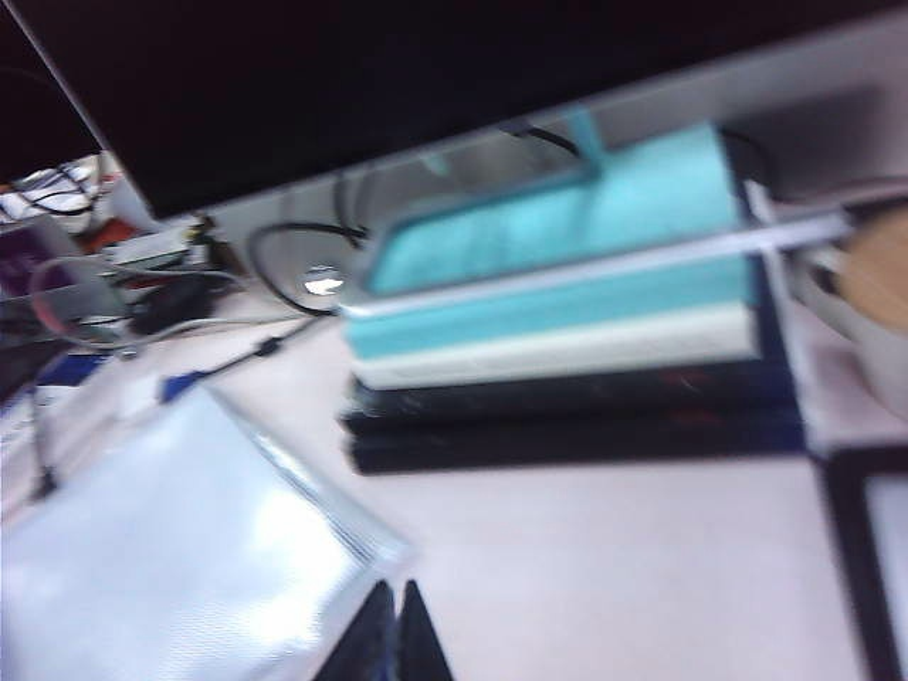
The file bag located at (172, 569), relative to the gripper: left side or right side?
The lateral correction needed for the file bag located at (172, 569) is to the left.
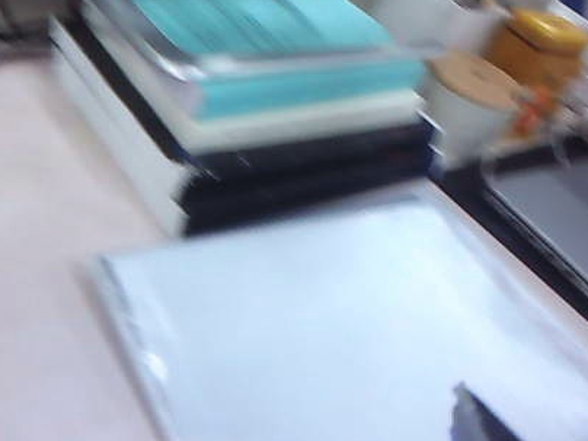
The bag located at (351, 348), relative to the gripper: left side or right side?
The lateral correction needed for the bag located at (351, 348) is to the right.
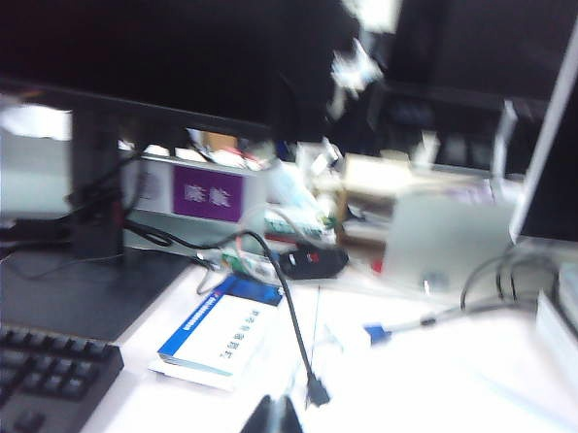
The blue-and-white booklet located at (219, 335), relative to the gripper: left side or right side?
The lateral correction needed for the blue-and-white booklet located at (219, 335) is to the left.
